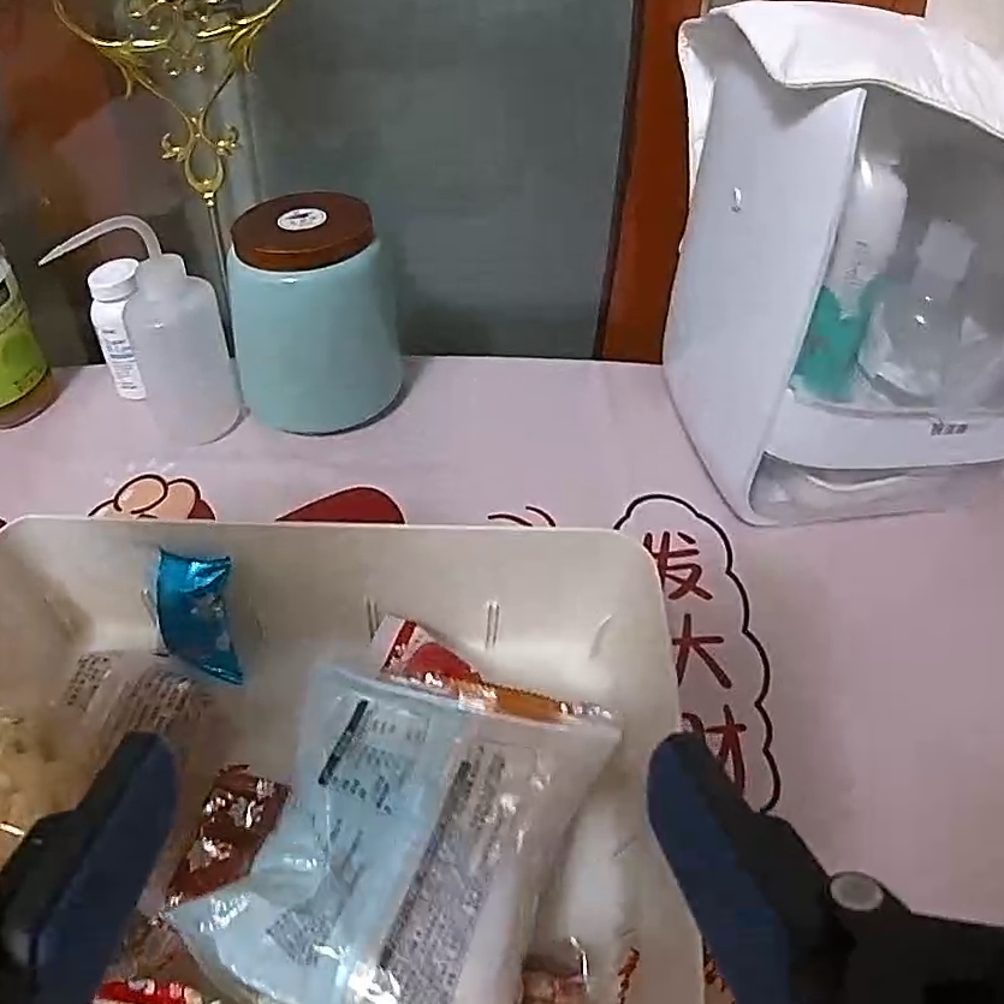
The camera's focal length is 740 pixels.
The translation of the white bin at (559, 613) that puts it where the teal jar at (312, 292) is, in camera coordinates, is 13 centimetres left, 18 centimetres up and 5 centimetres forward.
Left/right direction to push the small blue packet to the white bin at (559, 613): right.
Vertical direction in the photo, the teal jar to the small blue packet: down.
